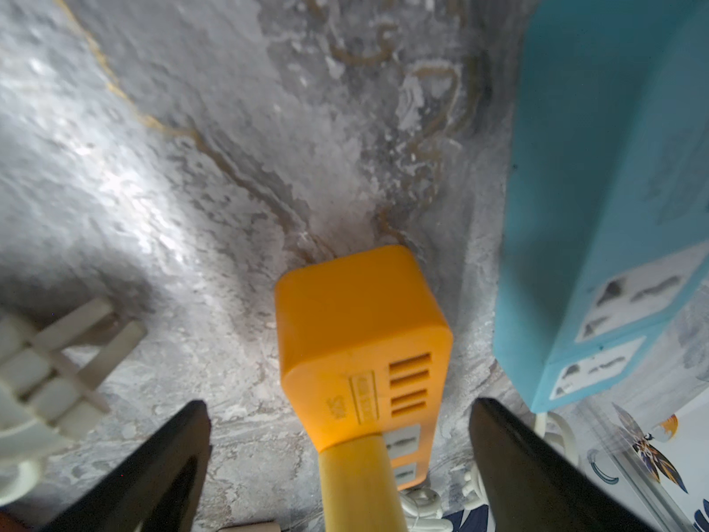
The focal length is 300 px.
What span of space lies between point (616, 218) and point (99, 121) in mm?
114

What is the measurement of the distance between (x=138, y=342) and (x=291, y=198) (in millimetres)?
65

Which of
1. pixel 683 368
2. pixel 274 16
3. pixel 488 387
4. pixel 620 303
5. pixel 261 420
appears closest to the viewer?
pixel 274 16

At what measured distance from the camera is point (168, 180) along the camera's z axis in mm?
69

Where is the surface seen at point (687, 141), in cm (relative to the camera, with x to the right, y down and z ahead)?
(6.5, -2.3, 5.9)

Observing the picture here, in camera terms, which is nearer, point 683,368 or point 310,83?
point 310,83

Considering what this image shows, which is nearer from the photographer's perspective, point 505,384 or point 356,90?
point 356,90

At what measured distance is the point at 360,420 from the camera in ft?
0.321

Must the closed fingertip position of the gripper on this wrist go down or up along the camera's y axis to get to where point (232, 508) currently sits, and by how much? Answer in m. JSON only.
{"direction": "down", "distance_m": 0.131}

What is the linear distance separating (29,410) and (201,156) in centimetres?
6.9

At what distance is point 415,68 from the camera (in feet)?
0.222

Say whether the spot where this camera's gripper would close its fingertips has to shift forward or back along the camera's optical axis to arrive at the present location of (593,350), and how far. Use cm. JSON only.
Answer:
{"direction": "forward", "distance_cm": 1.9}

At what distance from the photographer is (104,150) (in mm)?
62

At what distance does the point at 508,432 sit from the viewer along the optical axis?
82 mm

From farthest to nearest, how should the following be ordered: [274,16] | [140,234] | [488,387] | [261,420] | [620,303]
[488,387] → [261,420] → [620,303] → [140,234] → [274,16]

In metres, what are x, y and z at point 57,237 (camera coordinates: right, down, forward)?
(-0.074, -0.007, 0.071)

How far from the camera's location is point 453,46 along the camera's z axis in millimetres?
66

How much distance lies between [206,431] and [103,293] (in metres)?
0.049

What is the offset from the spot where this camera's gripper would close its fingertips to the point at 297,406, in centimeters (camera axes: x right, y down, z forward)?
(-1.3, -0.9, -1.2)

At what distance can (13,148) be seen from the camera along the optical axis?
0.189ft

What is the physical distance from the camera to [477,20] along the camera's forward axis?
0.211 ft

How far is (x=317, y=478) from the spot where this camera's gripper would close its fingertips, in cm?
17.9

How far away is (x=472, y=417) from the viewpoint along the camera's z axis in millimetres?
102

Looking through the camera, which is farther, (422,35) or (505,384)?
(505,384)

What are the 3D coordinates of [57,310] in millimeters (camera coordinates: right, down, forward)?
(-87, 12, 85)

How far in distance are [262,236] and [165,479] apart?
0.060 m

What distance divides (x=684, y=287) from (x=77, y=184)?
0.175m
